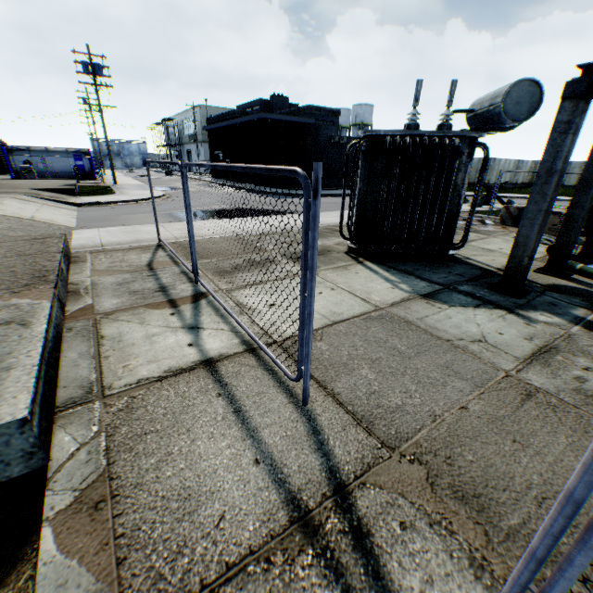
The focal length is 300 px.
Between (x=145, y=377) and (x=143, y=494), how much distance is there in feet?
4.54

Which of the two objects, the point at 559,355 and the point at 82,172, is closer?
the point at 559,355

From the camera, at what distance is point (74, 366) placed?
3.43 metres

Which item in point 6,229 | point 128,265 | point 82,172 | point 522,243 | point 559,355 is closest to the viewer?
point 559,355

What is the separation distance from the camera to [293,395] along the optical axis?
3102 millimetres

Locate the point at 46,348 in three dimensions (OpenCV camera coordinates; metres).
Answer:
(-2.55, 0.53, 3.03)

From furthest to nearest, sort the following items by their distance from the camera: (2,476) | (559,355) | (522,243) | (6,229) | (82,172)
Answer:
(82,172), (6,229), (522,243), (559,355), (2,476)

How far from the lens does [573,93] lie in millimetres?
4500

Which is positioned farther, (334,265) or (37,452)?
(334,265)

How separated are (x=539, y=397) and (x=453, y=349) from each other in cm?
100

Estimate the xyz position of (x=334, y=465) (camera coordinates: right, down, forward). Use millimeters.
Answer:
(302, 1362, 2389)

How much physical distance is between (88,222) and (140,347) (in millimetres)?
10841

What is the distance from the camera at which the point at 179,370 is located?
11.2 feet

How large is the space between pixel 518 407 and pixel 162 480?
11.1 feet

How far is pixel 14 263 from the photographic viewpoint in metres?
5.09

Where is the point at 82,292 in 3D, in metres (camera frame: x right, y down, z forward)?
(-3.82, -0.07, 5.30)

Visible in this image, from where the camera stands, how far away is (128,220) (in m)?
12.4

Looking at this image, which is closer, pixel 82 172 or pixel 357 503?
pixel 357 503

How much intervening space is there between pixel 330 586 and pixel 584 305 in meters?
6.44

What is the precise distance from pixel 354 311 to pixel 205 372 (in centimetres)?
258

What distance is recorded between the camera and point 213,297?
4906mm

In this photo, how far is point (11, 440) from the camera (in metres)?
2.13

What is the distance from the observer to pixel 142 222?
12.2m
